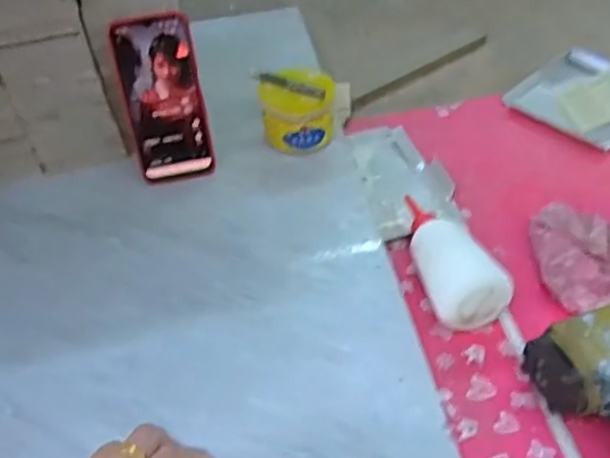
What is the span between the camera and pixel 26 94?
2.138ft

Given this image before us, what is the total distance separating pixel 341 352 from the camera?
555 mm

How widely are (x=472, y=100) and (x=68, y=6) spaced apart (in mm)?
470

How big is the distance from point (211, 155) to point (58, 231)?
174 mm

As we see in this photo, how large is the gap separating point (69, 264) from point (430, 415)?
354 millimetres

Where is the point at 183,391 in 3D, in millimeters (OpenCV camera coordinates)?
(-100, 134, 539)

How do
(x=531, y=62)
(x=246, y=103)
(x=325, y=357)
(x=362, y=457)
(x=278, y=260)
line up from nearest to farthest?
(x=362, y=457)
(x=325, y=357)
(x=278, y=260)
(x=246, y=103)
(x=531, y=62)

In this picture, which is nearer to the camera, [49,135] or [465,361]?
[465,361]

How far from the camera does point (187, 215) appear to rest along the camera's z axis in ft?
2.154

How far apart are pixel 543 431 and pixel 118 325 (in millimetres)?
363

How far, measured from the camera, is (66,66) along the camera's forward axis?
0.640 metres

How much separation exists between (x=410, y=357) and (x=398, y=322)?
1.42 inches

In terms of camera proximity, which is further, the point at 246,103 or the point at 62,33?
the point at 246,103

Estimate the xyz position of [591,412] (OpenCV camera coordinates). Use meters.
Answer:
(0.209, 0.134, 0.483)

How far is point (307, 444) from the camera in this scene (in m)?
0.496

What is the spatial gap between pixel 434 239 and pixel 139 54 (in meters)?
0.328

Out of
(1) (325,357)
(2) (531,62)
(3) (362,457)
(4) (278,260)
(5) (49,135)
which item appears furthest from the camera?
(2) (531,62)

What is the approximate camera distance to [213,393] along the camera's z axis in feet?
1.758

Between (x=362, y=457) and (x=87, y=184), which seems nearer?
(x=362, y=457)

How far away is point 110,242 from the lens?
637 mm

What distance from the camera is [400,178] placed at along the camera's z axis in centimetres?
71.3

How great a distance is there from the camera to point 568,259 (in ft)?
1.971

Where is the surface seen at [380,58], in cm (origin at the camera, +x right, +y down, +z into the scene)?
(9.7, -21.9, 85.2)
